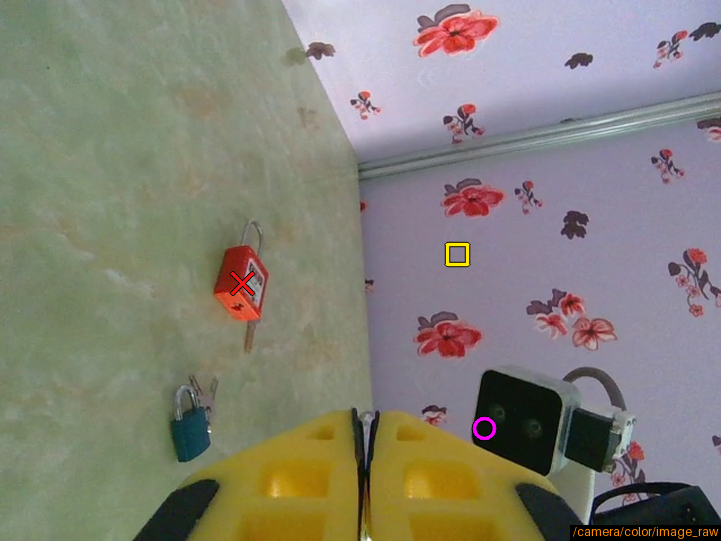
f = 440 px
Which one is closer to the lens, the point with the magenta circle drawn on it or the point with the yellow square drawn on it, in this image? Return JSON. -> {"result": "point with the magenta circle drawn on it"}
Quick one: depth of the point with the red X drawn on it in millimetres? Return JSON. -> {"result_mm": 327}
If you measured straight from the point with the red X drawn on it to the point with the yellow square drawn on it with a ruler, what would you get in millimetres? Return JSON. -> {"result_mm": 584}
